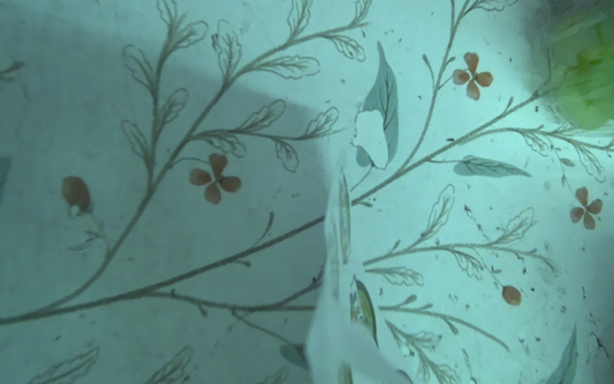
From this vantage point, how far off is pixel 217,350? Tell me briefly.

Close to 122 millimetres.

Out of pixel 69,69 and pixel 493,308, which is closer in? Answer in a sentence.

I'd say pixel 69,69.

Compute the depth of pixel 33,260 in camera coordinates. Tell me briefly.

Around 113 millimetres.

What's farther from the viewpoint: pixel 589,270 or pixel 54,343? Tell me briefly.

Pixel 589,270, by depth.

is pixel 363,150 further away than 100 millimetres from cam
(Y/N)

Y.

